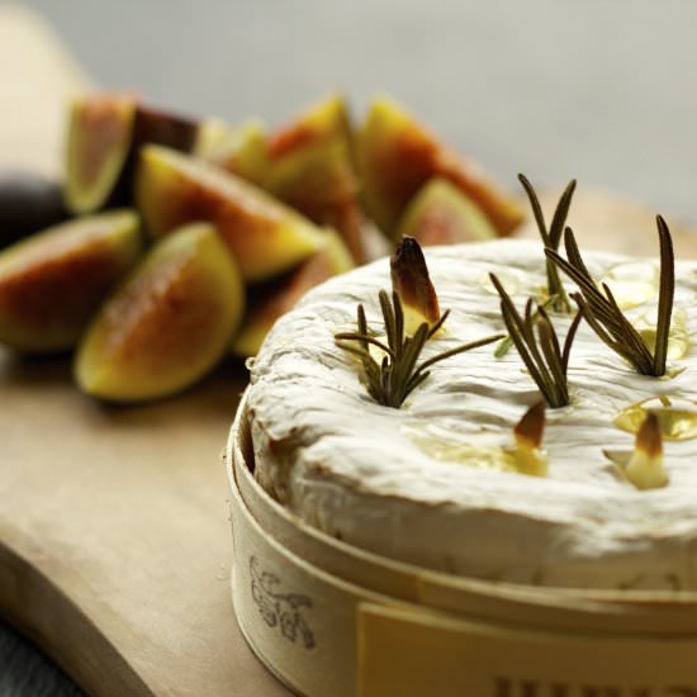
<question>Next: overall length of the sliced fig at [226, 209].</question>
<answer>Probably 0.046 meters.</answer>
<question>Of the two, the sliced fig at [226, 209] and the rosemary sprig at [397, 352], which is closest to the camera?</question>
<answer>The rosemary sprig is the nearer one.</answer>
